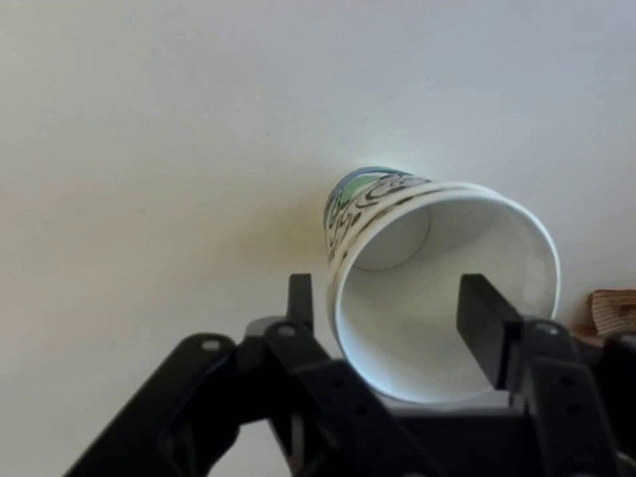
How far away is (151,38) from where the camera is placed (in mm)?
255

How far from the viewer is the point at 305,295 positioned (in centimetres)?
14.8

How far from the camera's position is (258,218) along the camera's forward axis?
0.296m

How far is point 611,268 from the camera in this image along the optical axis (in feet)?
1.124

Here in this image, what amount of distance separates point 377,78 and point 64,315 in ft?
0.788

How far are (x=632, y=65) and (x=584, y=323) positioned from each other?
0.175m

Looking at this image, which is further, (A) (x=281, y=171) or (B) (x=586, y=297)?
(B) (x=586, y=297)

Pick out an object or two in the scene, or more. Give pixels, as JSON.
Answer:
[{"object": "inner cup", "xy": [403, 345]}]

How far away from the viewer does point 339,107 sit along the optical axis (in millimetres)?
280

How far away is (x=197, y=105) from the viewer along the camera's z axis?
0.884 ft

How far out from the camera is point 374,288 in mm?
296

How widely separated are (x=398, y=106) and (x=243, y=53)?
0.093 m

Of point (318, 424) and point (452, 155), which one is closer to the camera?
point (318, 424)

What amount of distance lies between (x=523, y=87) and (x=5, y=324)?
0.347 m

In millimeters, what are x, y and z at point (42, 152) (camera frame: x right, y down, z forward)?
(-154, -48, 266)

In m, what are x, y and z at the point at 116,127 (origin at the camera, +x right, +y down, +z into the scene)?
(-0.113, -0.062, 0.267)

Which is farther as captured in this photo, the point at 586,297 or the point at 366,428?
the point at 586,297

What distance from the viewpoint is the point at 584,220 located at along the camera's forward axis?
32.6 cm
